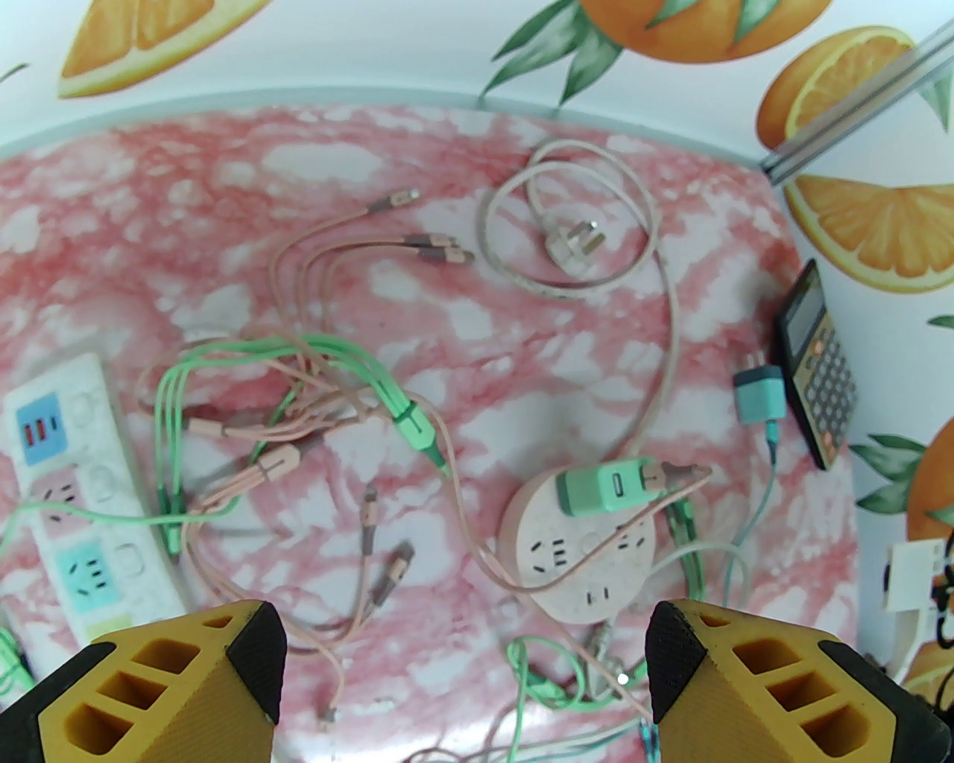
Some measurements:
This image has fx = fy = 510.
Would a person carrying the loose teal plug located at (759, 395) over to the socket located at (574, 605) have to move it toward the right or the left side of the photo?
left
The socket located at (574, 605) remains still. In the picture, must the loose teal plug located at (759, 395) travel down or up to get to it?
down
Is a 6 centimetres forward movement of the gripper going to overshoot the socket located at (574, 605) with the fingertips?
no
